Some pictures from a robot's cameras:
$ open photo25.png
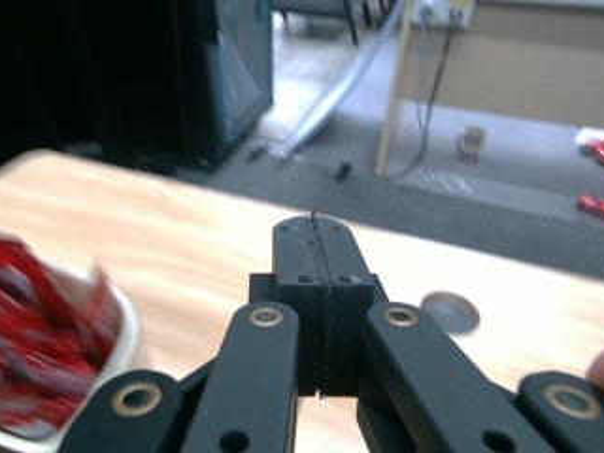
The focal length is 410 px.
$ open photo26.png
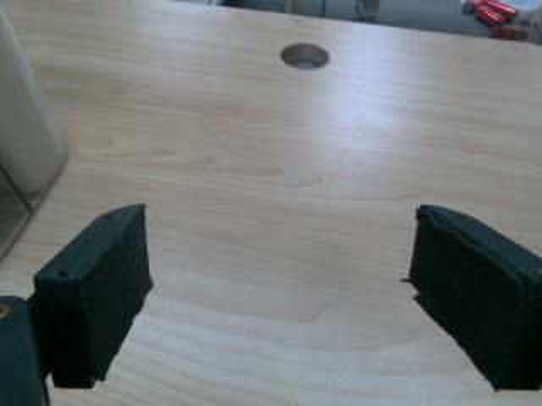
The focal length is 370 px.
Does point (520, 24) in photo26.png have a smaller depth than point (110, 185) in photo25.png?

no

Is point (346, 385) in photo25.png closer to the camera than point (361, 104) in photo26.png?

yes

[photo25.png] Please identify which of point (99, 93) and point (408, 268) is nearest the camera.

point (408, 268)

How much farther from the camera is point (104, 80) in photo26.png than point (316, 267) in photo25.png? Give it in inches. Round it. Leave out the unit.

10

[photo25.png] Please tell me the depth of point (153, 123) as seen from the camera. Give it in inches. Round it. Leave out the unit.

55

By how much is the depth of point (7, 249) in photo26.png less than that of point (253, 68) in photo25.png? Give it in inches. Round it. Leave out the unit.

65

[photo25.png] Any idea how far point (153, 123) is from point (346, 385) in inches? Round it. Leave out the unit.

58

